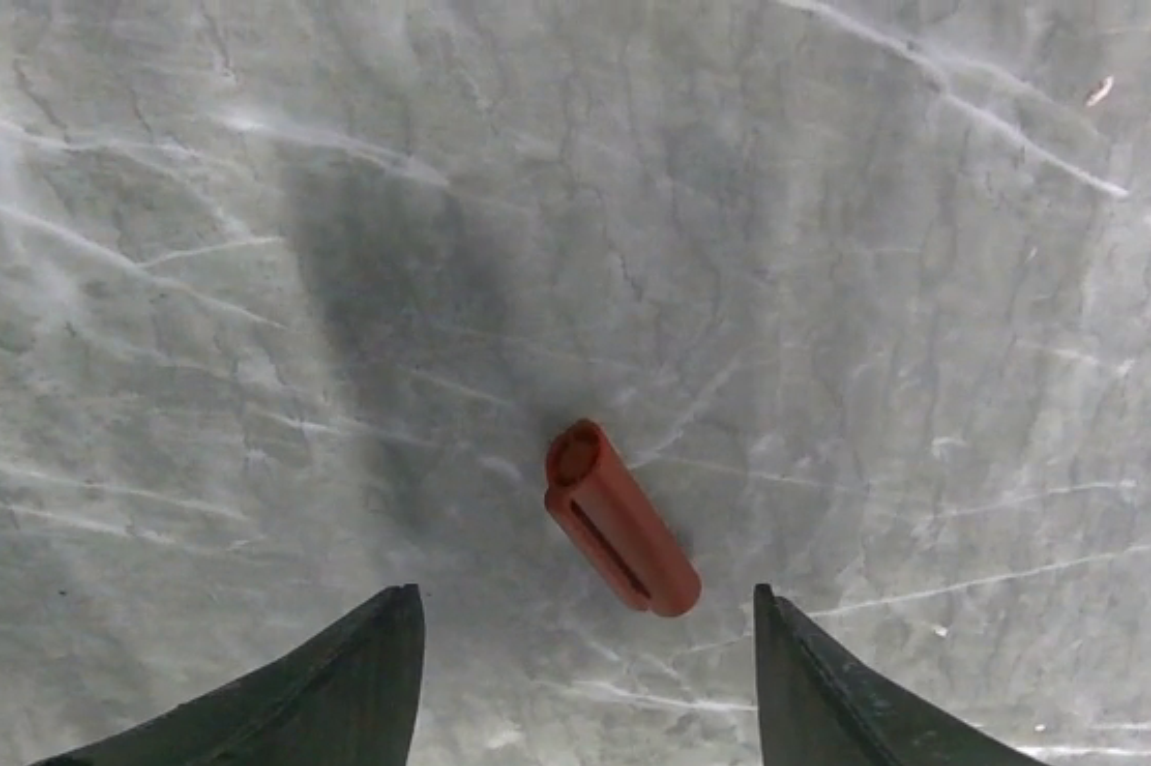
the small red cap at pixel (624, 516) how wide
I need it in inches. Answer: Something like 0.6 in.
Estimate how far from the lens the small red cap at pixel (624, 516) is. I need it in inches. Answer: 5.8 in from the camera.
